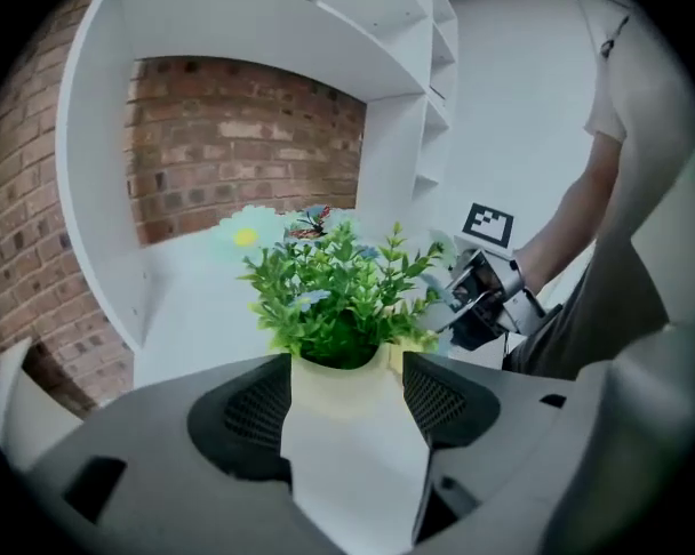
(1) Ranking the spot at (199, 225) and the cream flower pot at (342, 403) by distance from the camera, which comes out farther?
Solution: The spot at (199, 225) sits farther back.
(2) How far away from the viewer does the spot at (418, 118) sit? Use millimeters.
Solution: 374 millimeters, roughly.
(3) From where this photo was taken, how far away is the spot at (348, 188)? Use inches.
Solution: About 28 inches from the camera.
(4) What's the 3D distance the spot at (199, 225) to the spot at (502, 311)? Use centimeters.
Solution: 64 centimeters
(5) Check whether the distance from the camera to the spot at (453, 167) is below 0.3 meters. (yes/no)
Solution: no
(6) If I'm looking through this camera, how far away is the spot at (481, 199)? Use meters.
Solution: Maybe 0.54 meters.
